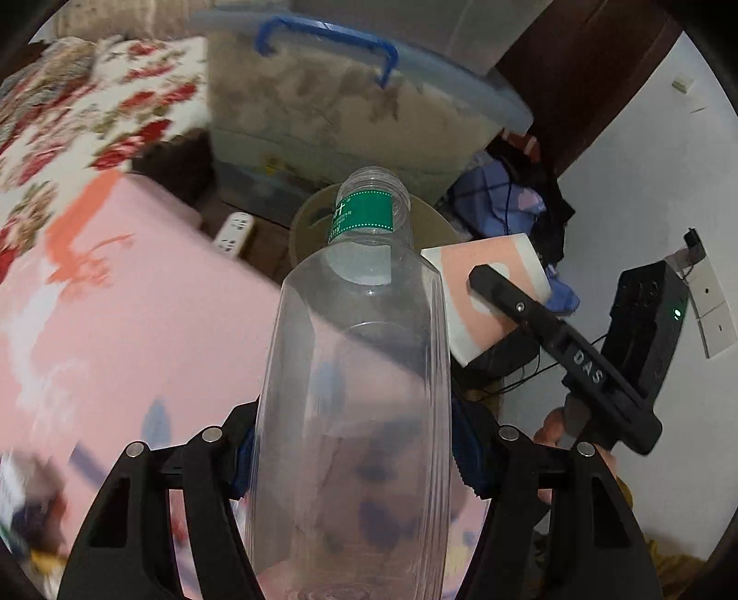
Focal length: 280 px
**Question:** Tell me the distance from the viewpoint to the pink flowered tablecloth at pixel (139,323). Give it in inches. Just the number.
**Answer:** 6.9

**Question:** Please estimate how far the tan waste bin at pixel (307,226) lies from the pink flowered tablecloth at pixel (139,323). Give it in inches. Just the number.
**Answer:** 8.0

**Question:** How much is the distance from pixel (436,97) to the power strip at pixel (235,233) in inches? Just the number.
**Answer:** 14.9

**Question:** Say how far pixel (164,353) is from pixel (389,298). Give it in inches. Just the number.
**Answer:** 7.1

